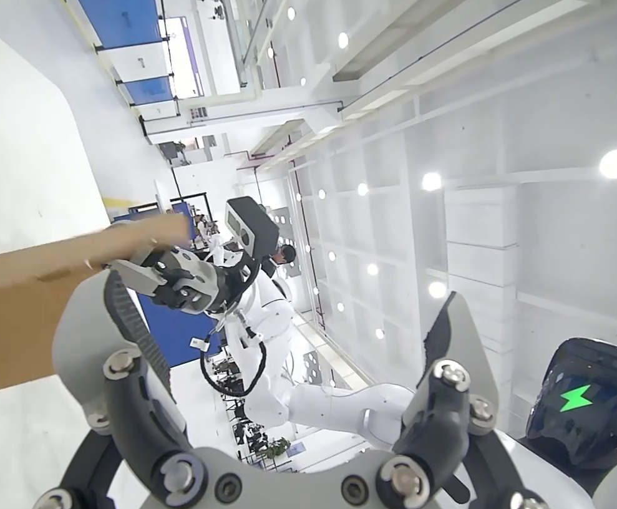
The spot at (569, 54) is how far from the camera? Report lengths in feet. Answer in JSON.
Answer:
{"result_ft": 11.6}
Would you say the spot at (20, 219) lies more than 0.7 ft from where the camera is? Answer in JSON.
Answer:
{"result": true}
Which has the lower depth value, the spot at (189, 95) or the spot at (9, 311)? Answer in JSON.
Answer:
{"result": "spot at (9, 311)"}
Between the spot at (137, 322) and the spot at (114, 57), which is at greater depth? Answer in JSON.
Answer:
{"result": "spot at (114, 57)"}
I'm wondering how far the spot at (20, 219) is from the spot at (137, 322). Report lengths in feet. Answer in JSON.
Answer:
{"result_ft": 1.1}
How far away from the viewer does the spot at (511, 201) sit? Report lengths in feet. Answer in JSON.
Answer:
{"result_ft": 14.7}
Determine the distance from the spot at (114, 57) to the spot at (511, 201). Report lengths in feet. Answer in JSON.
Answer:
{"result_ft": 20.3}
